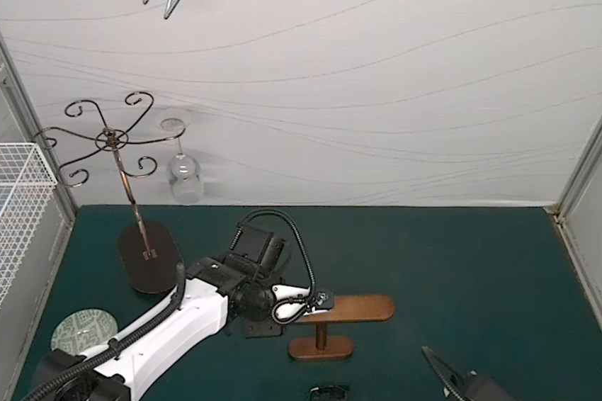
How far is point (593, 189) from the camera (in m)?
1.187
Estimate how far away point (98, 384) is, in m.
0.494
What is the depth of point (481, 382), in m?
0.607
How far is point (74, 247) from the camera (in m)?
1.171
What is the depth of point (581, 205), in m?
1.228
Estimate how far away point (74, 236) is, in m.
1.197
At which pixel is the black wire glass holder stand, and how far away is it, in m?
(150, 252), 1.134 m
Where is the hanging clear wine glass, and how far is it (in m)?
(184, 172), 0.996 m
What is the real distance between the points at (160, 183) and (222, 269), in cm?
40.1
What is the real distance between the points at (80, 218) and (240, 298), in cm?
76.7
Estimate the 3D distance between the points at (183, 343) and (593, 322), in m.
0.866
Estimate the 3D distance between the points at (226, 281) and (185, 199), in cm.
44.2
